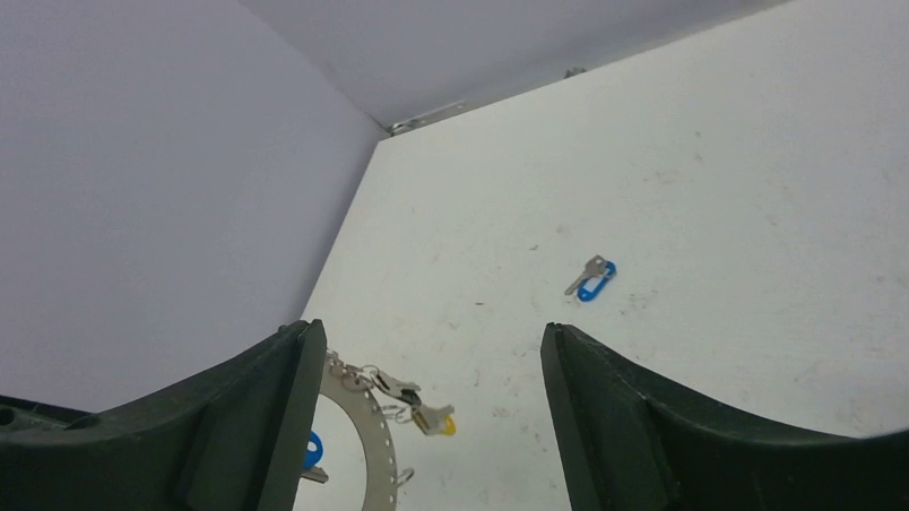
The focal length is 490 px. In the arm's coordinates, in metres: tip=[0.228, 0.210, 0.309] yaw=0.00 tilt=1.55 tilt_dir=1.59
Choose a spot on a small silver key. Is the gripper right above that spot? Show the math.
Small silver key: at (594, 271)
Spot straight below the gripper: (720, 509)
Gap right in the picture ≈ -0.046 m
Gap up in the picture ≈ 0.230 m
Picture right, in the arm's axes = (cos(yaw), sin(yaw)) = (cos(0.00), sin(0.00)) = (1.000, 0.000)
Picture up, in the arm's axes = (-sin(yaw), cos(yaw)) = (0.000, 1.000)
Move = gap right × picture right + gap up × picture up = -0.046 × (1.000, 0.000) + 0.230 × (0.000, 1.000) = (-0.046, 0.230) m
Target = tip + move = (0.228, 0.210) + (-0.046, 0.230) = (0.182, 0.440) m
Length of the move = √((-0.046)² + 0.230²) = 0.235 m
Lined up (within 0.02 m)? 0.235 ≥ 0.02, so no
